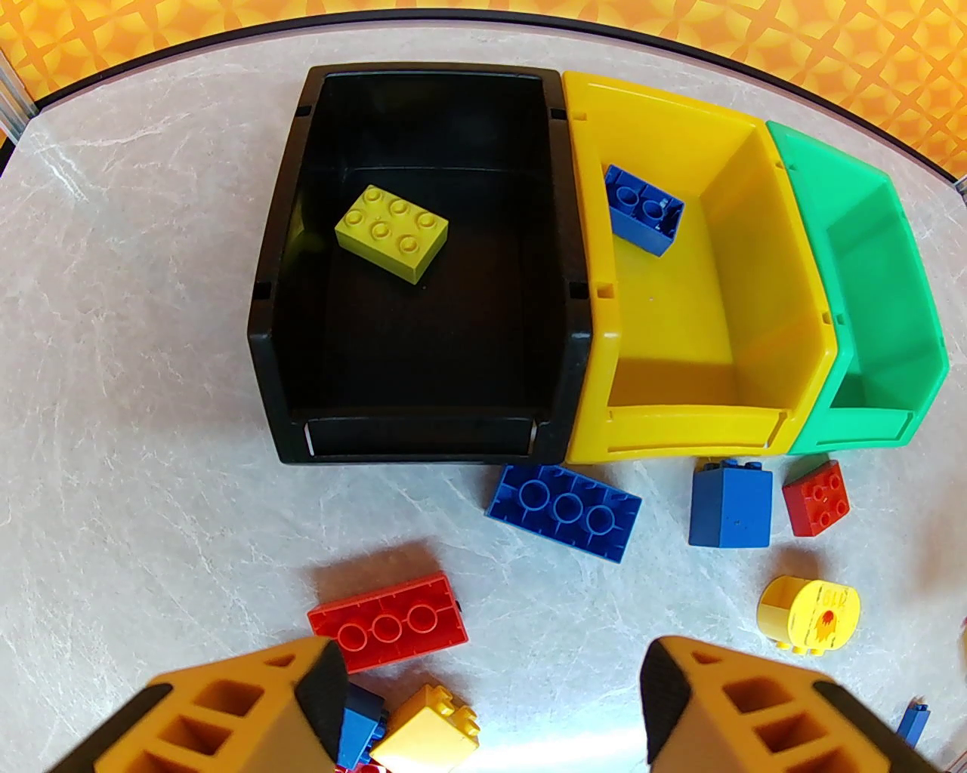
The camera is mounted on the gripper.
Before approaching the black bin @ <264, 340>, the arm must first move 6.5cm to the left and 2.8cm up.
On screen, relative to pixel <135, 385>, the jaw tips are lower.
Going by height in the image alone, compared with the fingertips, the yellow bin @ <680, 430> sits higher.
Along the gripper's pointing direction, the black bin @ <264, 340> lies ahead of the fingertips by 9.7cm.
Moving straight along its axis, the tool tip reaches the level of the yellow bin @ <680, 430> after 11.5cm.
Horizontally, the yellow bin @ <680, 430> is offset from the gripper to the right.
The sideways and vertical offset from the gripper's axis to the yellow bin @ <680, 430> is 9.7cm to the right and 2.2cm down.
